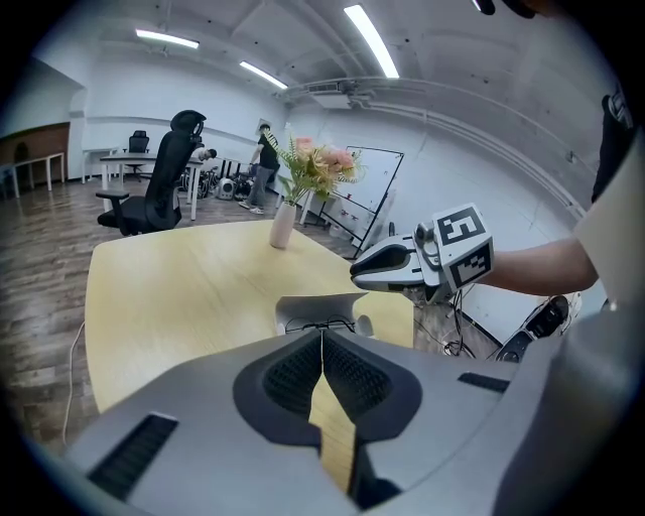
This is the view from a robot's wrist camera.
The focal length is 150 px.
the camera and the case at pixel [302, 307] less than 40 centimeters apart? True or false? True.
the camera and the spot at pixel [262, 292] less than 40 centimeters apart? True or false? True.
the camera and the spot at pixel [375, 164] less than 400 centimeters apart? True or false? True.
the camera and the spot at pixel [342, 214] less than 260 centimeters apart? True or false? False.
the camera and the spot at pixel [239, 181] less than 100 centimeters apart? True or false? False.
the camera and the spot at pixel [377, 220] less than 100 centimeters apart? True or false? False.
